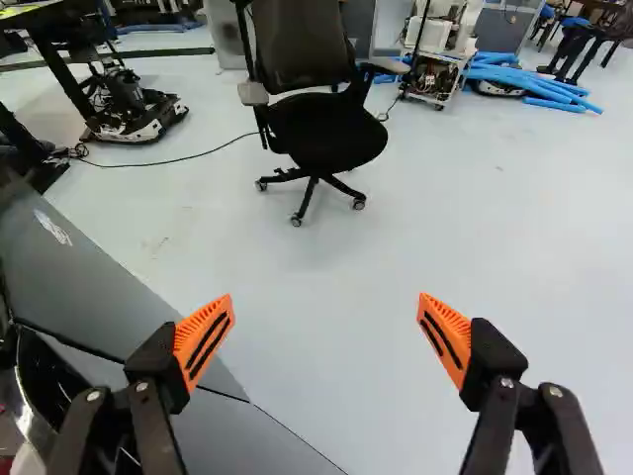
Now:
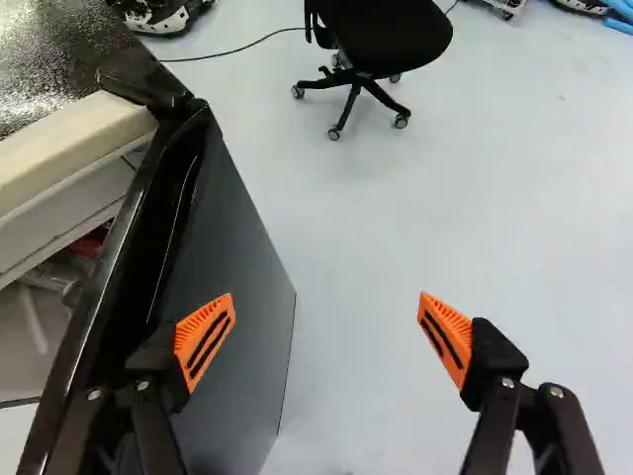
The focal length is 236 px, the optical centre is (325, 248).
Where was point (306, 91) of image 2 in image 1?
[268, 184]
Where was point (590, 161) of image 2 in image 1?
[540, 222]
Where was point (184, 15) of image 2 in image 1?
[157, 126]
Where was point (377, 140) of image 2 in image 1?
[338, 223]
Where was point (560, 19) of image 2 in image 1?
[484, 103]
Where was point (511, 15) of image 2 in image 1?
[442, 106]
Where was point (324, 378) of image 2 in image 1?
out of view
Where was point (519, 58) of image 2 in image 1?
[455, 140]
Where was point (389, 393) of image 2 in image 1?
out of view
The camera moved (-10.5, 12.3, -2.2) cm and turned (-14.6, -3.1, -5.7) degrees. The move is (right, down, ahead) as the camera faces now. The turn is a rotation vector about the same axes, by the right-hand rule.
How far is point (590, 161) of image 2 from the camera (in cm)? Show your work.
In image 1: (540, 222)
Lens distortion: too large to triangulate
Depth ≈ 123.1 cm
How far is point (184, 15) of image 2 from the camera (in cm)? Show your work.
In image 1: (157, 126)
Lens distortion: too large to triangulate
Depth ≈ 153.5 cm
